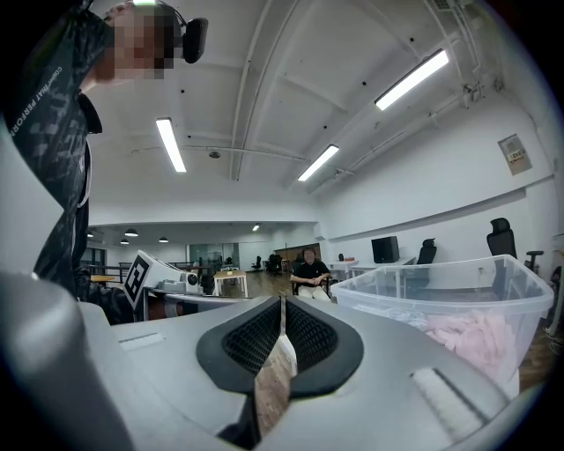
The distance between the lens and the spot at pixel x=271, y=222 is 400 cm.
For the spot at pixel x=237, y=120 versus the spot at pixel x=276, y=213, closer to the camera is the spot at pixel x=237, y=120.
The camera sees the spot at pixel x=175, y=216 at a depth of 285 cm.
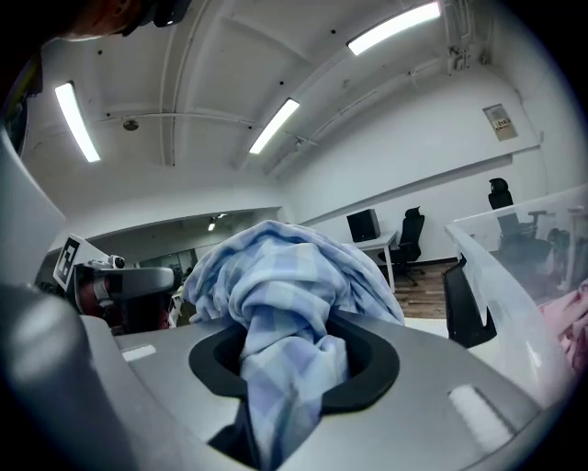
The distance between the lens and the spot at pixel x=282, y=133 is 258 cm.
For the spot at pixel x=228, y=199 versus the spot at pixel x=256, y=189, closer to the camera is the spot at pixel x=228, y=199.
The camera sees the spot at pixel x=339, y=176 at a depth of 274 cm.
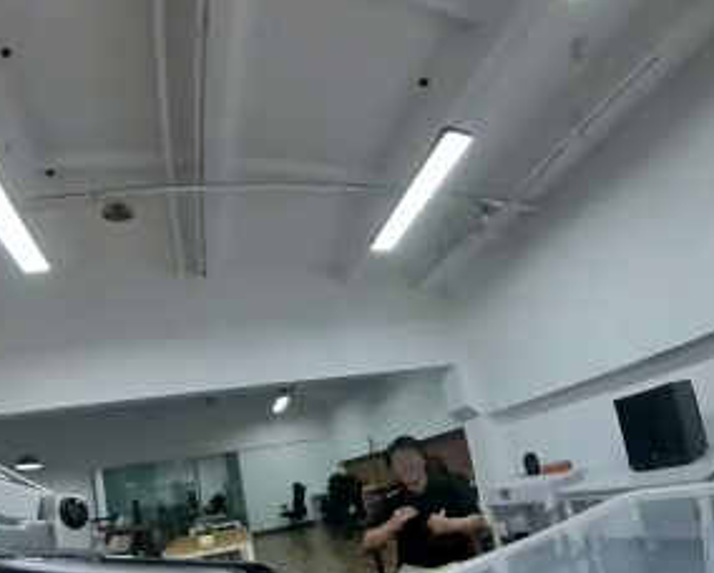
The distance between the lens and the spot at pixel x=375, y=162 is 319 cm.
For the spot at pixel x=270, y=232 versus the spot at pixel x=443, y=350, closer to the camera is the spot at pixel x=270, y=232.
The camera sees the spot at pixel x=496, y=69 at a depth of 220 cm.
